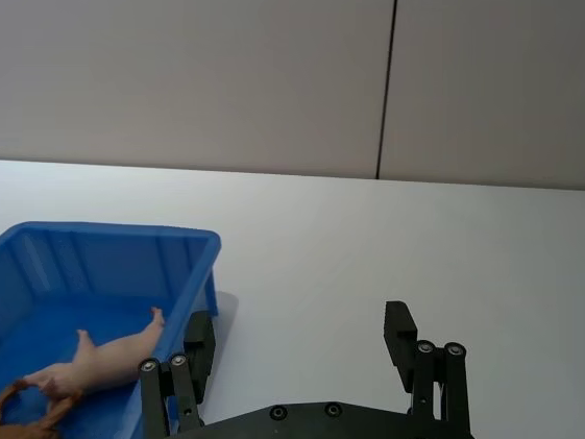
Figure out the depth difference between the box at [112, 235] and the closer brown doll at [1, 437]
9.8 centimeters
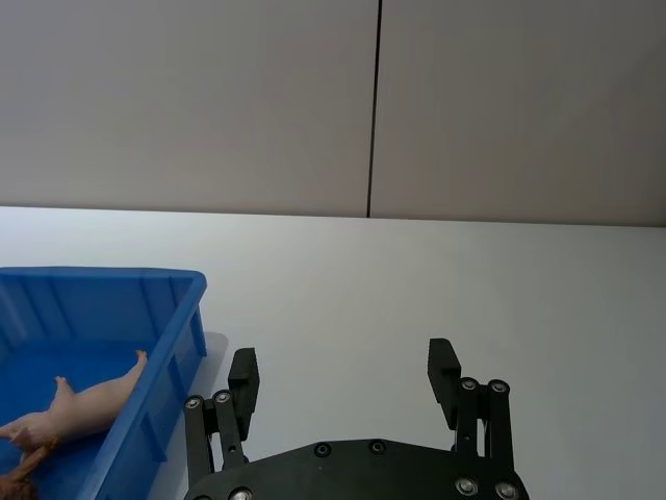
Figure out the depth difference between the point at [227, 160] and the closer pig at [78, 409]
28.5 centimeters
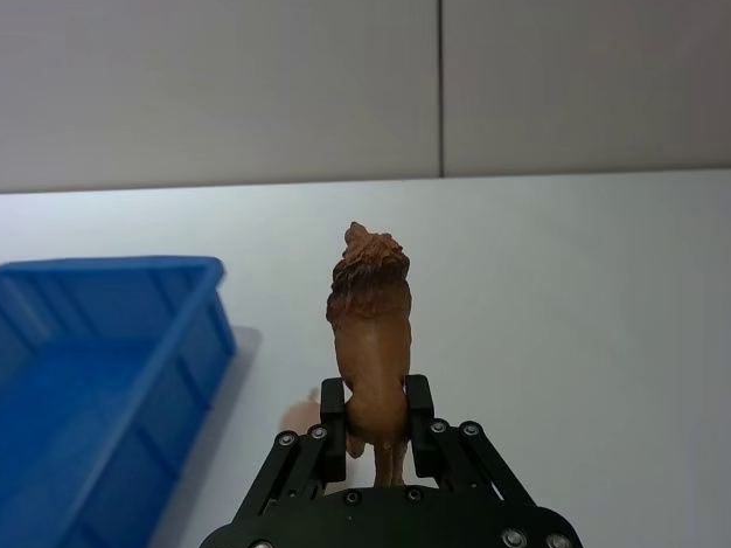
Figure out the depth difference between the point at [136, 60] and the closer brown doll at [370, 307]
34.0 centimeters
